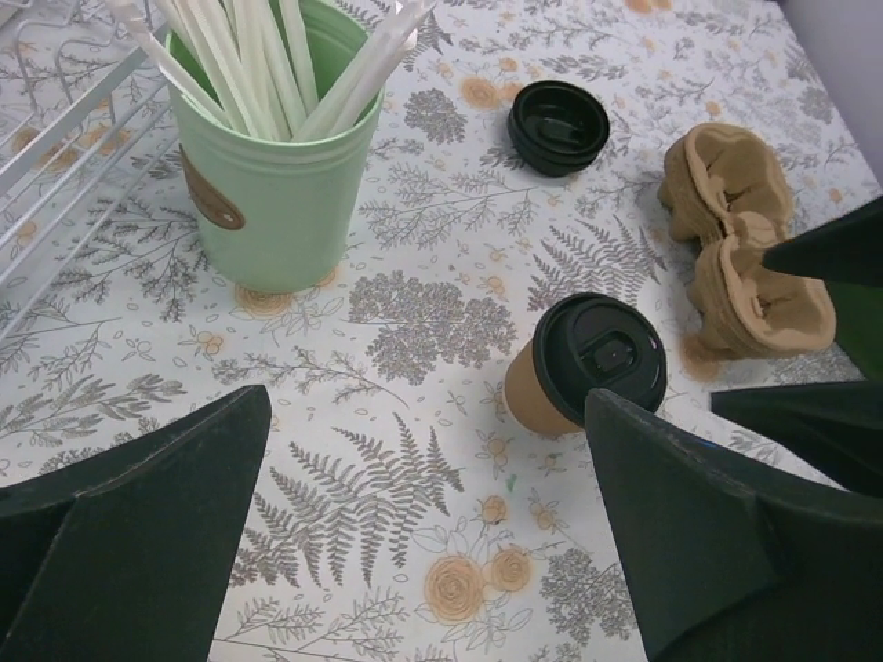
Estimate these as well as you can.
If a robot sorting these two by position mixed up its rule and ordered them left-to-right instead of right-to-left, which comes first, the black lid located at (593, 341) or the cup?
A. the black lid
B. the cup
B
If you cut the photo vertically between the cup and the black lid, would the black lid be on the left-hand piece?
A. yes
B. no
B
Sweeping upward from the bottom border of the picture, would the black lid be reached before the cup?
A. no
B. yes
B
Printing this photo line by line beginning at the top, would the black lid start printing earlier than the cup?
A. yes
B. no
B
